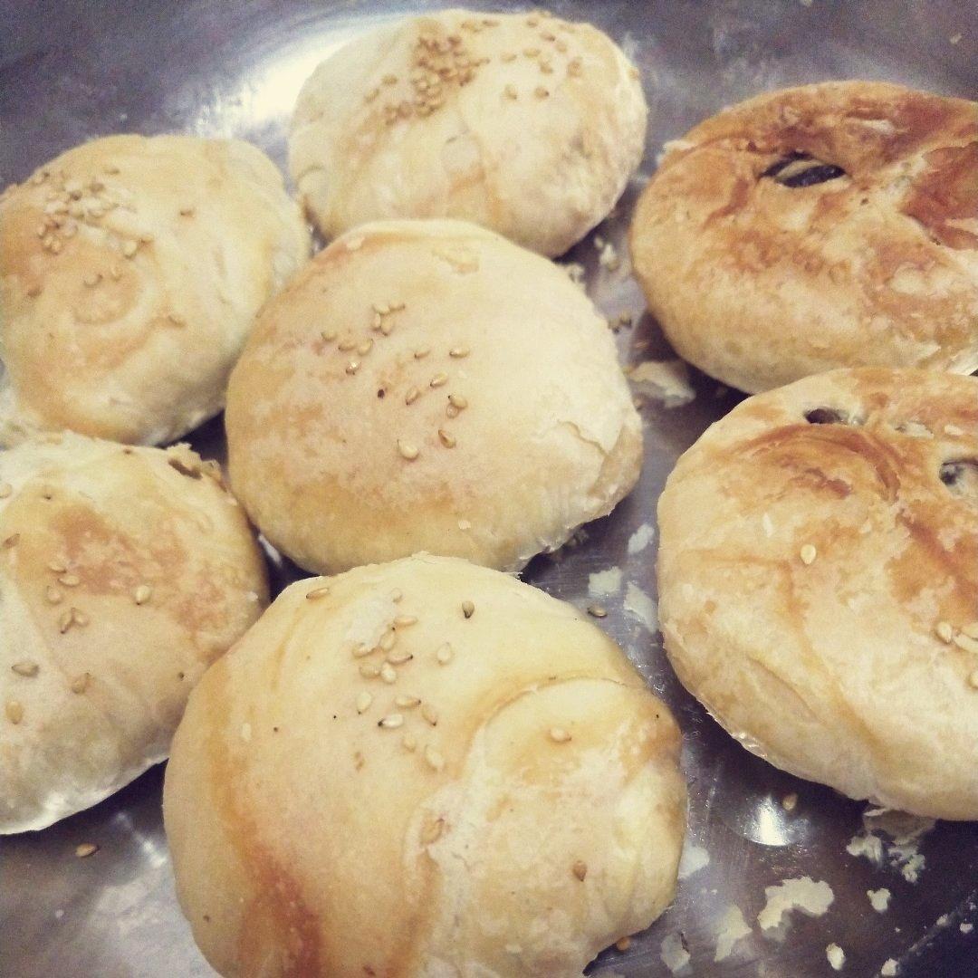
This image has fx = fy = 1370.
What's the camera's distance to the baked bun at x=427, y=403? About 8.4 inches
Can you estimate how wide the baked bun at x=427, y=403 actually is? About 2.5 inches
